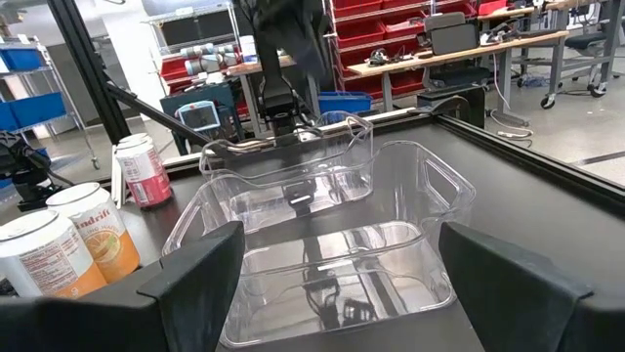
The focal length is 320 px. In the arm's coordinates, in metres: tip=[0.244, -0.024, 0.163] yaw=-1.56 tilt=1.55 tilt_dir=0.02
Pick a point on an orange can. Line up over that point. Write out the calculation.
Orange can: at (93, 230)
Spot straight below the gripper: below the picture
Error right in the picture ≈ -0.287 m
Error up in the picture ≈ 0.219 m
Picture right, in the arm's axes = (cos(yaw), sin(yaw)) = (cos(-1.56), sin(-1.56)) = (0.011, -1.000)
Picture up, in the arm's axes = (-sin(yaw), cos(yaw)) = (1.000, 0.011)
Move = error right × picture right + error up × picture up = -0.287 × (0.011, -1.000) + 0.219 × (1.000, 0.011) = (0.216, 0.289) m
Goal = tip + move = (0.244, -0.024) + (0.216, 0.289) = (0.460, 0.265) m
Distance to move = √(0.216² + 0.289²) = 0.361 m
Lined up already (within 0.02 m)? 0.361 ≥ 0.02, so no
